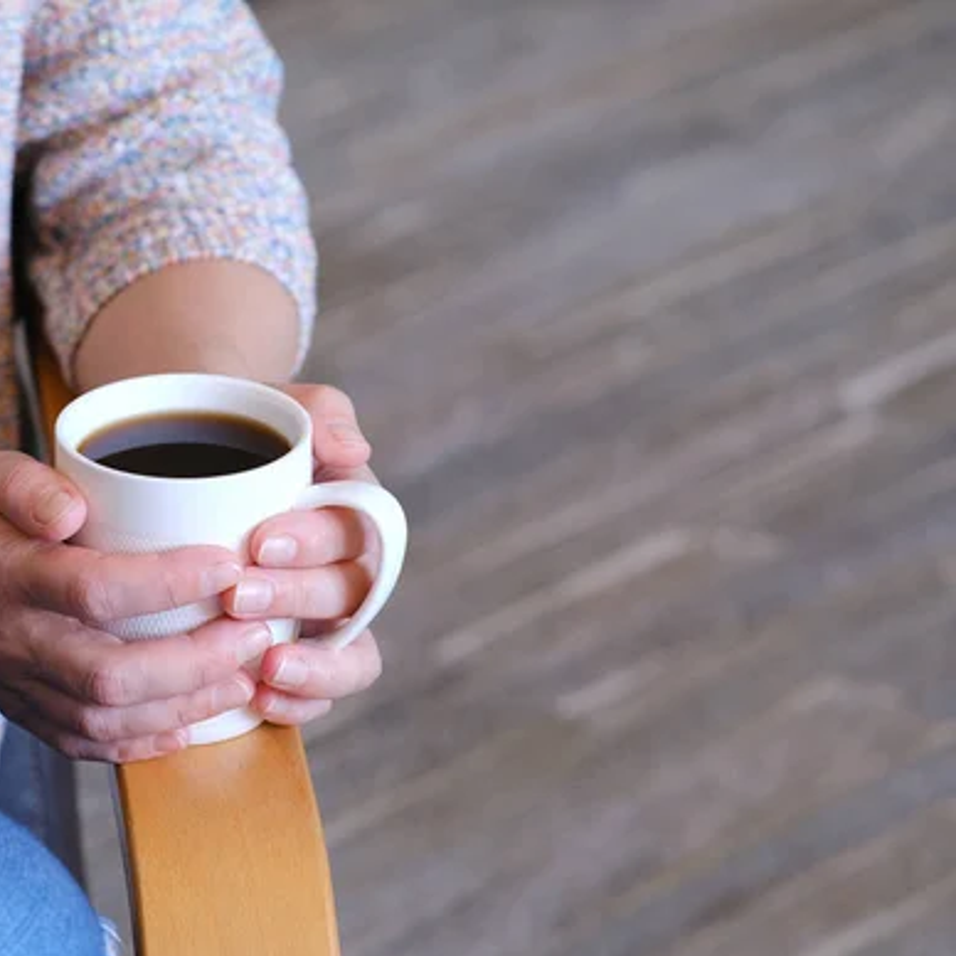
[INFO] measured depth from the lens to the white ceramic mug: 0.831 m
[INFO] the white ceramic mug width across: 0.088 m
